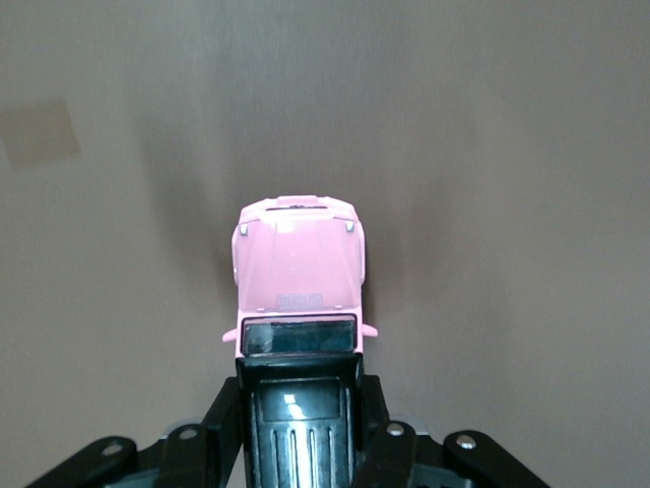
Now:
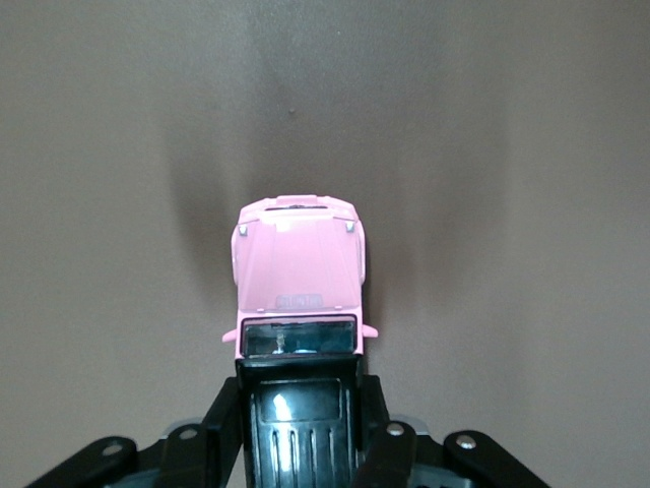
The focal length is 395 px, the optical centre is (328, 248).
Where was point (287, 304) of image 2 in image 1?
moved
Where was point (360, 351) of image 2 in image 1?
moved
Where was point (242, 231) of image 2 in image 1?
moved
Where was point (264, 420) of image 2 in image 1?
moved
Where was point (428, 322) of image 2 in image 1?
out of view
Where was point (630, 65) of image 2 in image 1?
out of view
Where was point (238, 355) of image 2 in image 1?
moved
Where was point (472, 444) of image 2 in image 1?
on the gripper
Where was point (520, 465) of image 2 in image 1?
on the gripper
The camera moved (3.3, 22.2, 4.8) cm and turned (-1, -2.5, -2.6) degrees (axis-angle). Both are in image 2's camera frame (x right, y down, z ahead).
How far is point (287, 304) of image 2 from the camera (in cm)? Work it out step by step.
In image 1: it moved, so can't triangulate
Depth: about 14.0 cm
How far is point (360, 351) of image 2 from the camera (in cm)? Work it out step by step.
In image 1: it moved, so can't triangulate
Depth: about 13.7 cm
